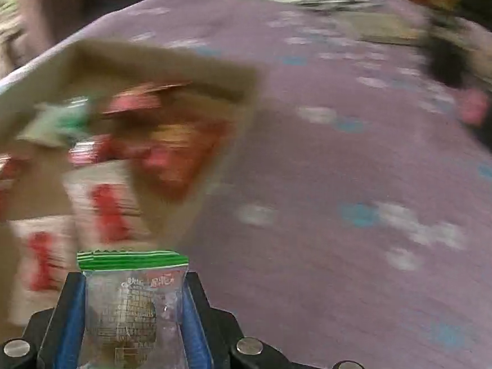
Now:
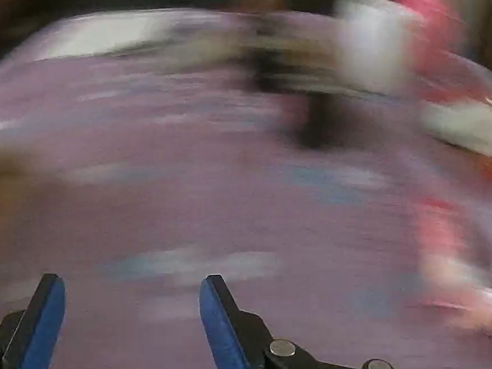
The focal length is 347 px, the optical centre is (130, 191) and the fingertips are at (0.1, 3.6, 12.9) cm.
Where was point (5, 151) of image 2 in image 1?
[218, 65]
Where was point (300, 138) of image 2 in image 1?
[478, 136]
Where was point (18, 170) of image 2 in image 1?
[238, 89]
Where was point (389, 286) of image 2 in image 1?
out of view
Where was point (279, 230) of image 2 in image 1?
[470, 213]
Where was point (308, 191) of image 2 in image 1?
[488, 185]
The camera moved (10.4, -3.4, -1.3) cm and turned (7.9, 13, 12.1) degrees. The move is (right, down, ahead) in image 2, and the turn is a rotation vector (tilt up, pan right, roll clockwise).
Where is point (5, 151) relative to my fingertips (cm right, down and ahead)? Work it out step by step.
Match in image 1: (218, 65)
Lens distortion: too large to triangulate
Depth ~ 28.9 cm
Right of the camera ~ -10.9 cm
Down from the camera ~ -3.5 cm
Offset = (right, down, depth) - fingertips = (-10.9, -3.5, 28.9) - (0.1, 3.6, 12.9) = (-11.0, -7.1, 16.0) cm
Is that point where the fingertips would close? no
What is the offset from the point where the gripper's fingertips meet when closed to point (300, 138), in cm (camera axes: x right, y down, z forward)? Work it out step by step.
Match in image 1: (478, 136)
Lens distortion: too large to triangulate
Depth ~ 27.5 cm
Right of the camera ~ 14.9 cm
Down from the camera ~ -4.6 cm
Offset = (right, down, depth) - fingertips = (14.9, -4.6, 27.5) - (0.1, 3.6, 12.9) = (14.8, -8.2, 14.6) cm
Is that point where the fingertips would close? no
